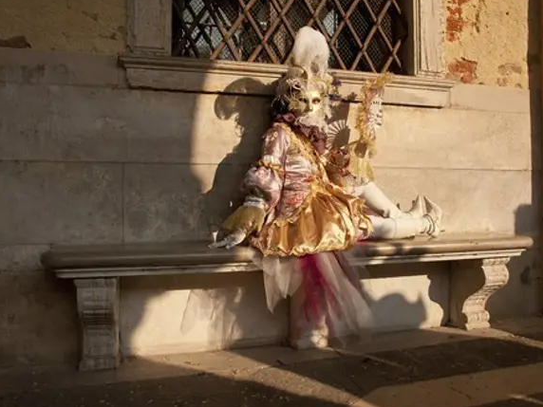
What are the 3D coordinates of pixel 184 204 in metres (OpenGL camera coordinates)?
(-0.62, -0.01, -3.29)

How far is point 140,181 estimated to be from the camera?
3.19 meters

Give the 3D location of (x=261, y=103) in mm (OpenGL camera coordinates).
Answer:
(-76, 744, -3480)

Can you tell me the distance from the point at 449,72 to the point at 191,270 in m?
2.78

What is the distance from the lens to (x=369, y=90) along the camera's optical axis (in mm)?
3476

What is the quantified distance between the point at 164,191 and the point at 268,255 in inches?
35.5

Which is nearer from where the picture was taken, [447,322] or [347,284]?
[347,284]

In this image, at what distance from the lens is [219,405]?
2.42 m

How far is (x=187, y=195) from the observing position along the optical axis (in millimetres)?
3290

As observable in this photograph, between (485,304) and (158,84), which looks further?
(485,304)

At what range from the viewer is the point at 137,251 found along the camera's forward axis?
9.07 ft

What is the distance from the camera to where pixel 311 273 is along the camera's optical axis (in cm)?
300

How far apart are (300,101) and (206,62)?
0.73 meters

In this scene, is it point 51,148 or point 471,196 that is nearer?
point 51,148

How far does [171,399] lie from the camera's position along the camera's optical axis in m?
2.48

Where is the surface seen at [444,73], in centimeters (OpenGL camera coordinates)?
(146, 110, -398)

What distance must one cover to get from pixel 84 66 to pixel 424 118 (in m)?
2.66

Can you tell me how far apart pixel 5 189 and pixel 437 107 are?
3.31 m

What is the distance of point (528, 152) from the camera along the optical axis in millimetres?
4262

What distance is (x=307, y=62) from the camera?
10.8 ft

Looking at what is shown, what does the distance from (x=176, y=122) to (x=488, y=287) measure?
2632mm
